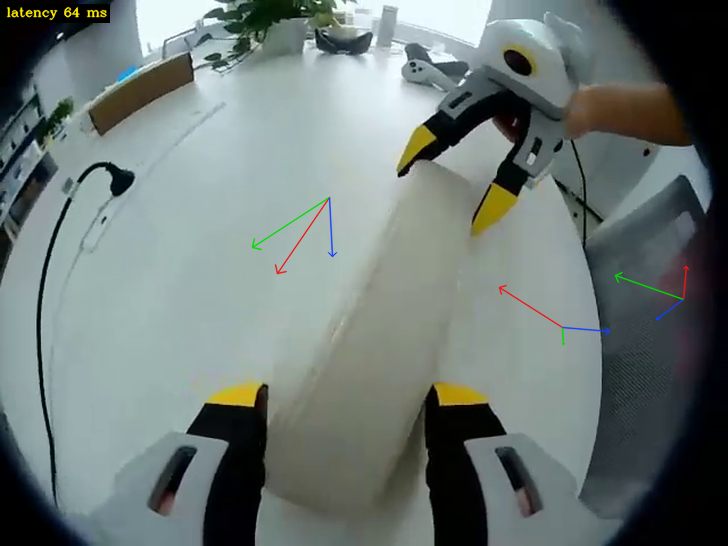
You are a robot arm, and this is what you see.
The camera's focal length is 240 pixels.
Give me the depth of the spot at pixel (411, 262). Its depth is about 129mm.
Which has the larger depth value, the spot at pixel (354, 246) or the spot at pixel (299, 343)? The farther one is the spot at pixel (354, 246).
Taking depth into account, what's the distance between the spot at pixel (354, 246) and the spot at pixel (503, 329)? Straight line: 133mm.
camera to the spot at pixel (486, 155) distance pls That's 280mm.
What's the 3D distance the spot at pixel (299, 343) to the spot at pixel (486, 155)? Around 341mm.
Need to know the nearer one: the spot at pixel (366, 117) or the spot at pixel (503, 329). The spot at pixel (503, 329), it seems.
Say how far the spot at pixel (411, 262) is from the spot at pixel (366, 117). About 253mm.
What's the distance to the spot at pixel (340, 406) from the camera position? 90mm.
